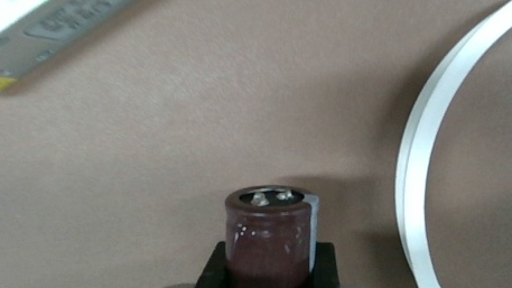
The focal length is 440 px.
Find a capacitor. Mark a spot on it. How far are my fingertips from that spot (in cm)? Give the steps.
Where the fingertips would meet: pixel (273, 283), depth ≈ 16.4 cm
Capacitor: pixel (270, 243), depth ≈ 12.7 cm
Forward = object depth − fingertip depth = 12.7 − 16.4 = -3.7 cm
Right of the fingertips ≈ 0.2 cm
Down from the fingertips ≈ -2.6 cm
Straight-line distance = √(forward² + right² + down²) = √((-3.7)² + 0.2² + (-2.6)²) = 4.5 cm
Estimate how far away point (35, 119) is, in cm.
18.6
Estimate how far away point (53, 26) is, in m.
0.161
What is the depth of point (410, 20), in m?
0.168
